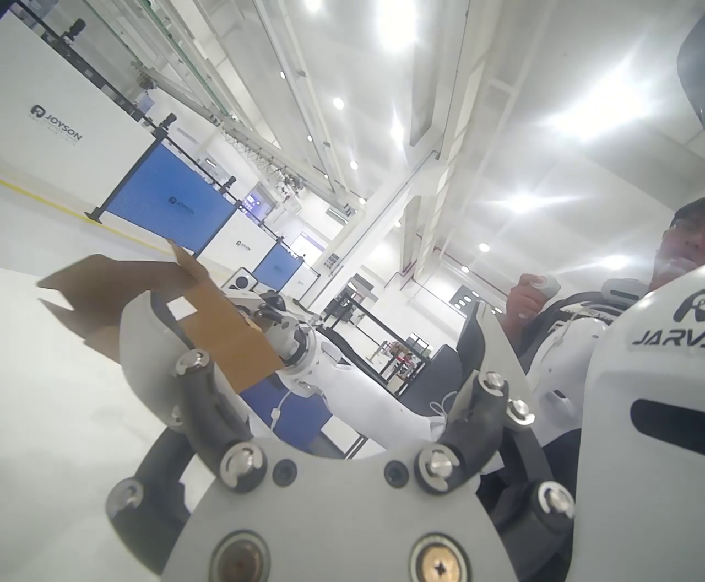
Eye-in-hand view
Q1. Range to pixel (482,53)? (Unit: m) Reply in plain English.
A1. Maybe 4.10 m.

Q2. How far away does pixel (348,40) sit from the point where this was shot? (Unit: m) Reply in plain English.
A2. It's about 4.11 m away.

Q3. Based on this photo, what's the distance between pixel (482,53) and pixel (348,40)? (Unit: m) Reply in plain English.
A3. They're about 2.24 m apart.

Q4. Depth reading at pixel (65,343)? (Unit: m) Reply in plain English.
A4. The camera is 0.42 m from pixel (65,343).

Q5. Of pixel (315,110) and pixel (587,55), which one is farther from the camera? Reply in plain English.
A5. Pixel (315,110) is farther.

